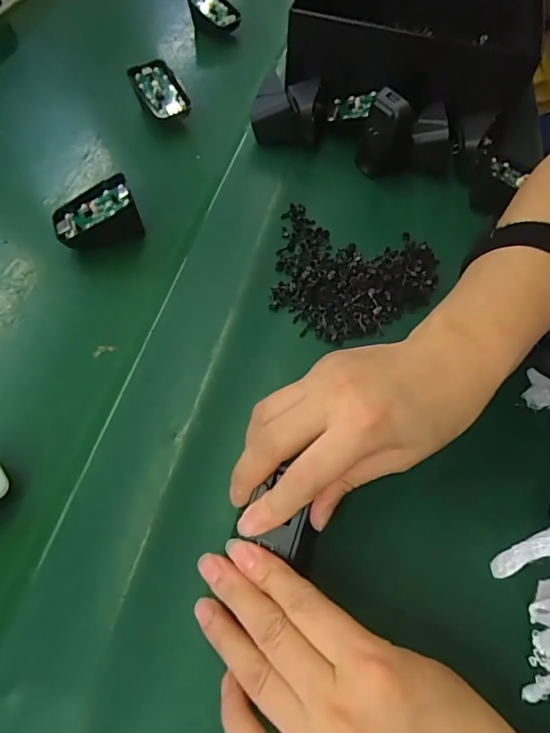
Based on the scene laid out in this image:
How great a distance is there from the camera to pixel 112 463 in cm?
29.1

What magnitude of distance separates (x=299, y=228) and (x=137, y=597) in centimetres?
29.5

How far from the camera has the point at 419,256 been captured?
1.237ft

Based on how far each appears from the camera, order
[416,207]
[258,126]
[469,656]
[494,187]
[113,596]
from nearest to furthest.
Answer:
[469,656] < [113,596] < [494,187] < [258,126] < [416,207]

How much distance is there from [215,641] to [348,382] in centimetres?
13.9

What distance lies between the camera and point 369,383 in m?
0.216

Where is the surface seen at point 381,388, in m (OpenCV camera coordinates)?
(0.050, 0.010, 0.214)

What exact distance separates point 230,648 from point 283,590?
0.038 metres

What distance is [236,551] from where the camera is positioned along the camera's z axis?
0.229 m

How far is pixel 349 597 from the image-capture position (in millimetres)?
249

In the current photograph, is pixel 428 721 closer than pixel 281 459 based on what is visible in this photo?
Yes

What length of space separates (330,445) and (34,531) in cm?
17.9

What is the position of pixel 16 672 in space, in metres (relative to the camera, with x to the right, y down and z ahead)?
(-0.125, 0.147, 0.221)

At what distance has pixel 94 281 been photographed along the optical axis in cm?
37.4

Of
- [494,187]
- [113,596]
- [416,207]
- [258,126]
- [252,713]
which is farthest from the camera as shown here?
[416,207]

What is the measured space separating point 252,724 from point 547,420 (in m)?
0.247

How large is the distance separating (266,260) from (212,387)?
127 millimetres

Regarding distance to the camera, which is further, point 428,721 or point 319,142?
point 319,142

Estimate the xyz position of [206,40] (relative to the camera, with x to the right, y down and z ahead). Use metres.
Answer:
(-0.085, -0.406, 0.573)

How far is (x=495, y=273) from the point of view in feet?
0.858

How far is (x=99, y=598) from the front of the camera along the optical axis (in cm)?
24.7

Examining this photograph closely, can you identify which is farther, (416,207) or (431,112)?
(416,207)

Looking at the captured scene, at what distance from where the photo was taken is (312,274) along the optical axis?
0.359 m
